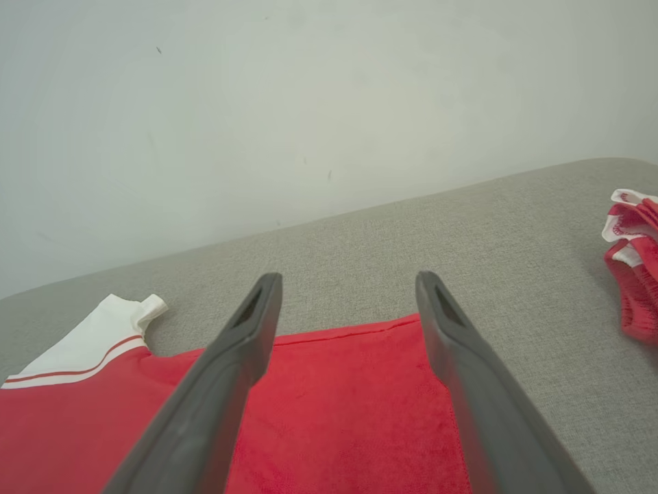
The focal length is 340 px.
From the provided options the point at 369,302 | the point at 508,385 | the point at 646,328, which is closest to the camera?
the point at 508,385

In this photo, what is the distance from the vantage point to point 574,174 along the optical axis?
39.1 centimetres

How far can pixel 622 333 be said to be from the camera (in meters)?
0.206

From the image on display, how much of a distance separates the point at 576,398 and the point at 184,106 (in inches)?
23.04

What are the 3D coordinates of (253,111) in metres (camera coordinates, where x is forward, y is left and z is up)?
(0.527, 0.114, 0.208)

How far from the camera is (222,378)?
7.1cm

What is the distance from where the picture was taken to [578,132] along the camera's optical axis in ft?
1.671

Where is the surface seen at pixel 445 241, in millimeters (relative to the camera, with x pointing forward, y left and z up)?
(330, -117, 5)

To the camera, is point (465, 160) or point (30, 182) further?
point (30, 182)

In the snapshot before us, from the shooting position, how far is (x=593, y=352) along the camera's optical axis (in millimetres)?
202

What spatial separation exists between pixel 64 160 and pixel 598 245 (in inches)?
29.84

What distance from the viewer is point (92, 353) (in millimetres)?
338

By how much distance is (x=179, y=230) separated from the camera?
0.654 m

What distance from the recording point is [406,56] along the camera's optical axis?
471mm

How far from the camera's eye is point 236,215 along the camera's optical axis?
0.632 metres

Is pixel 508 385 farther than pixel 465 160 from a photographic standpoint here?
No

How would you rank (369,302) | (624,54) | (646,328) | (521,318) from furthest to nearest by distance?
(624,54)
(369,302)
(521,318)
(646,328)

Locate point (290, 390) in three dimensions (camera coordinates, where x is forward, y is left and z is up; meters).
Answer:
(0.242, 0.027, -0.102)

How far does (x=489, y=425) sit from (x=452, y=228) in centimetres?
30.7

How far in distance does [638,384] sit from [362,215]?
12.26 inches

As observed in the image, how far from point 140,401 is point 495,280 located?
11.77 inches

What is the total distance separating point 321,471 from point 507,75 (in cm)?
54.6

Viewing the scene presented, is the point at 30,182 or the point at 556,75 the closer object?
the point at 556,75
